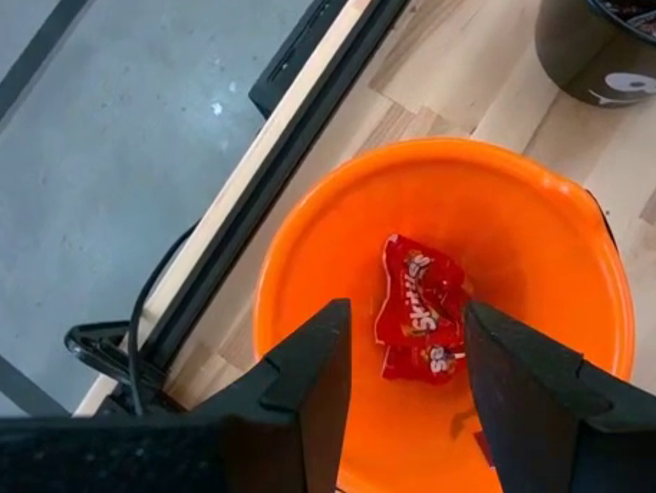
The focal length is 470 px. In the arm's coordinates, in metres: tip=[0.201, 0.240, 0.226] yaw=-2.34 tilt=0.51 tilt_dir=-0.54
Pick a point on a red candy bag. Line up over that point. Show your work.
Red candy bag: pixel (418, 321)
Where the gripper would land: (422, 311)
Offset right in the picture ≈ -0.002 m
Offset up in the picture ≈ -0.006 m
Picture right, in the arm's axes = (cos(yaw), sin(yaw)) = (cos(-2.34), sin(-2.34)) = (-0.696, -0.718)
Picture up, in the arm's axes = (-sin(yaw), cos(yaw)) = (0.718, -0.696)
Move = offset right × picture right + offset up × picture up = -0.002 × (-0.696, -0.718) + (-0.006) × (0.718, -0.696) = (-0.003, 0.006) m
New position = tip + move = (0.201, 0.240) + (-0.003, 0.006) = (0.198, 0.246) m
Distance to move = √((-0.003)² + 0.006²) = 0.007 m
Lined up to begin with (within 0.02 m)? 0.007 < 0.02, so yes
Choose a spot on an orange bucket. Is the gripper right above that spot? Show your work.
Orange bucket: pixel (457, 193)
Where the gripper would land: (422, 311)
Offset right in the picture ≈ 0.021 m
Offset up in the picture ≈ 0.062 m
Picture right, in the arm's axes = (cos(yaw), sin(yaw)) = (cos(-2.34), sin(-2.34)) = (-0.696, -0.718)
Picture up, in the arm's axes = (-sin(yaw), cos(yaw)) = (0.718, -0.696)
Move = offset right × picture right + offset up × picture up = 0.021 × (-0.696, -0.718) + 0.062 × (0.718, -0.696) = (0.030, -0.058) m
New position = tip + move = (0.201, 0.240) + (0.030, -0.058) = (0.231, 0.182) m
Distance to move = √(0.030² + (-0.058)²) = 0.065 m
Lined up (within 0.02 m)? 0.065 ≥ 0.02, so no
